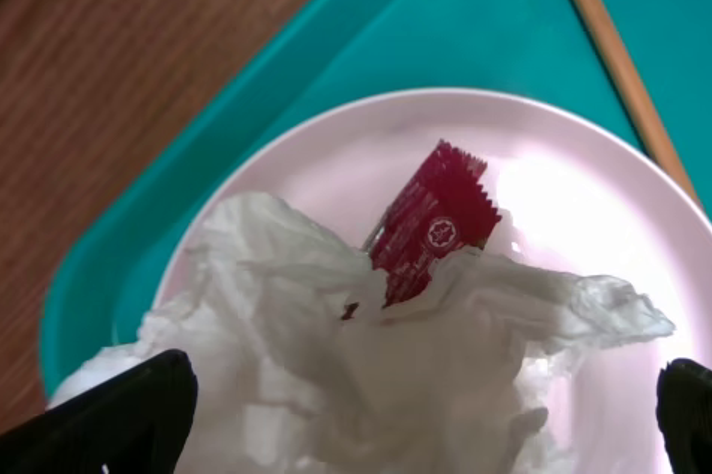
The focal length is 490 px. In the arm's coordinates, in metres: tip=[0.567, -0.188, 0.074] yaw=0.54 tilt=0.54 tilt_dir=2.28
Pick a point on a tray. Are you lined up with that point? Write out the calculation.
Tray: at (443, 11)
Going straight down, the gripper lands at: (435, 349)
Gap right in the picture ≈ -0.002 m
Gap up in the picture ≈ 0.108 m
Picture right, in the arm's axes = (cos(yaw), sin(yaw)) = (cos(0.54), sin(0.54)) = (0.858, 0.514)
Picture up, in the arm's axes = (-sin(yaw), cos(yaw)) = (-0.514, 0.858)
Move = gap right · picture right + gap up · picture up = -0.002 · (0.858, 0.514) + 0.108 · (-0.514, 0.858) = (-0.057, 0.092) m
Target = tip + move = (0.567, -0.188) + (-0.057, 0.092) = (0.510, -0.096) m
Distance to move = √((-0.057)² + 0.092²) = 0.108 m
Lined up (within 0.02 m)? 0.108 ≥ 0.02, so no
